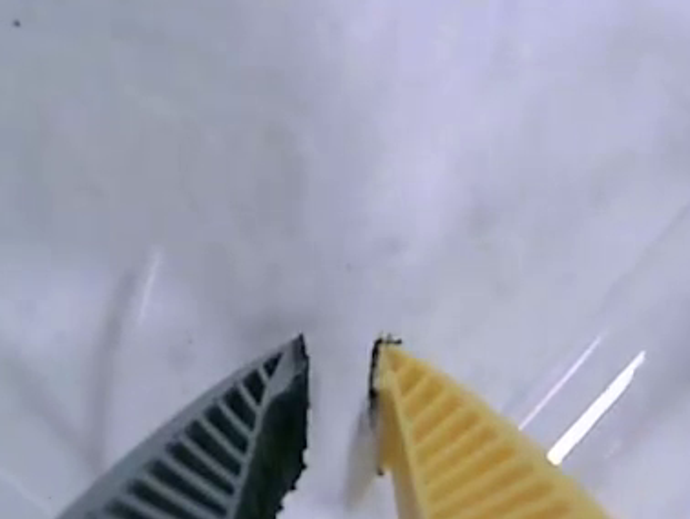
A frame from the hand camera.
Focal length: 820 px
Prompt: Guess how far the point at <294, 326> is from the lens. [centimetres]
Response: Approx. 13.6 cm

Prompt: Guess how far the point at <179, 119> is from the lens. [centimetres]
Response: Approx. 12.9 cm

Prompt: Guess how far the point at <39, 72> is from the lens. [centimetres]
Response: Approx. 12.8 cm

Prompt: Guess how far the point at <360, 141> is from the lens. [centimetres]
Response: Approx. 12.9 cm

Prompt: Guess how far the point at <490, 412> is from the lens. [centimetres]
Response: Approx. 11.2 cm

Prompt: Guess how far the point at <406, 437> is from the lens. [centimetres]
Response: Approx. 11.0 cm

